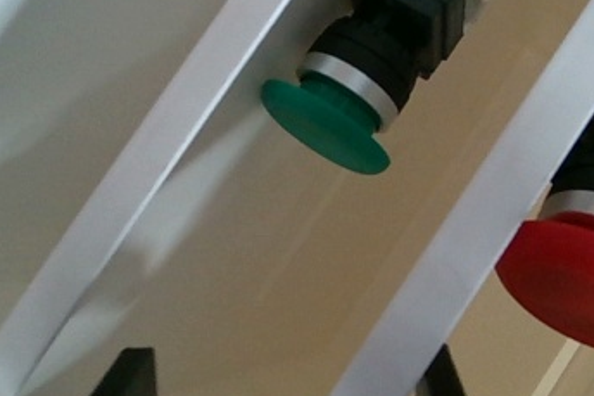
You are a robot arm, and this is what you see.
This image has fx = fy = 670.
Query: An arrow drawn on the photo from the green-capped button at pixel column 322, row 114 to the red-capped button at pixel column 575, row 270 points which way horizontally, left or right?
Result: right
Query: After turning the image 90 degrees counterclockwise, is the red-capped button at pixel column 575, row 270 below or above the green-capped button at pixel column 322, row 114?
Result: above
